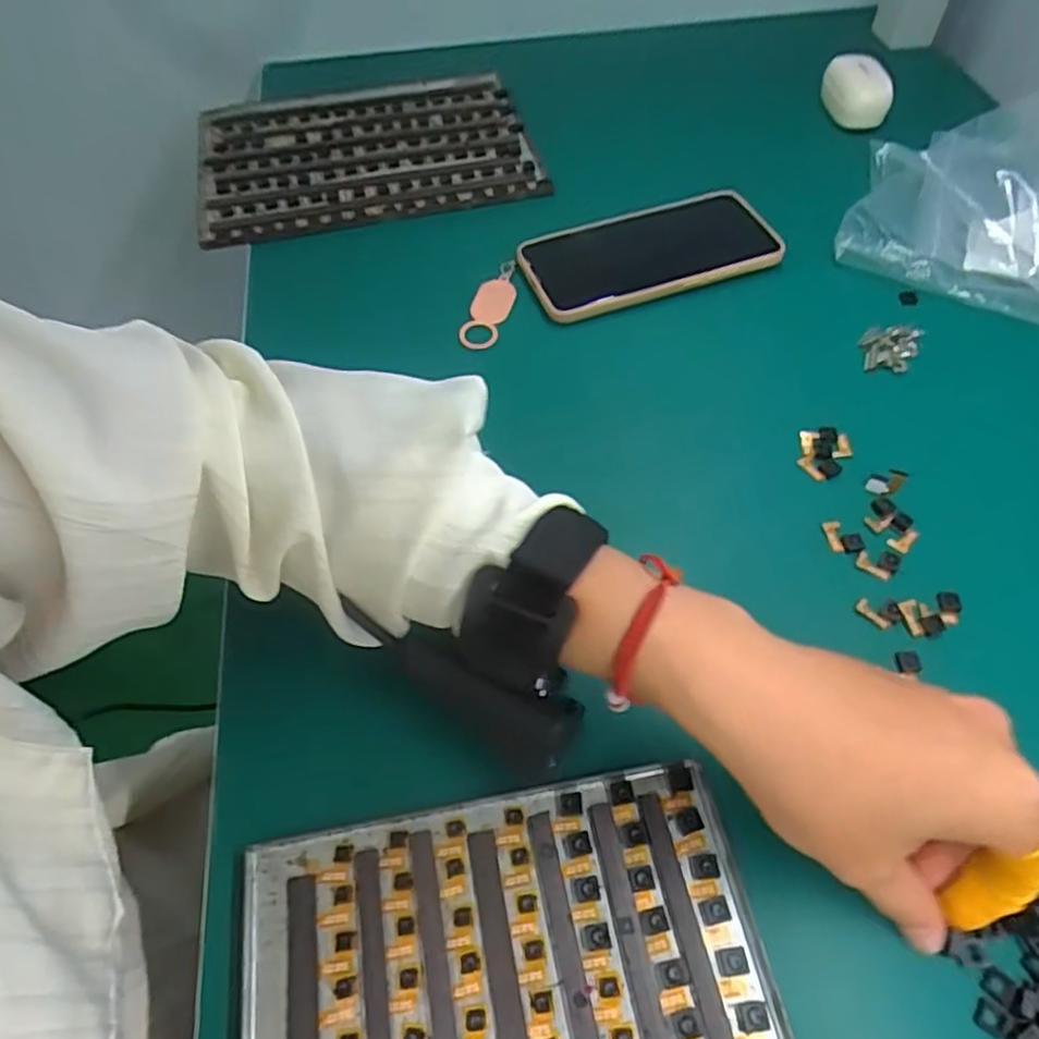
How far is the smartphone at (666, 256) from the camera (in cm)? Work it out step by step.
Opposite edges: (531, 288), (768, 224)
Real span across the line of sight ≈ 15.9 cm
Apparent span = sqrt((768 - 531)^2 + (288 - 224)^2) = 245 px
Focal length ≈ 710 px
Depth = focal length * real span / apparent span = 710 * 15.9 / 245 = 46.1 cm
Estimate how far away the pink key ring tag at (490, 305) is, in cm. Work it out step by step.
Opposite edges: (513, 260), (469, 350)
Real span across the line of sight ≈ 6.2 cm
Apparent span = sqrt((513 - 469)^2 + (350 - 260)^2) = 100 px
Depth = focal length * real span / apparent span = 710 * 6.2 / 100 = 44.0 cm
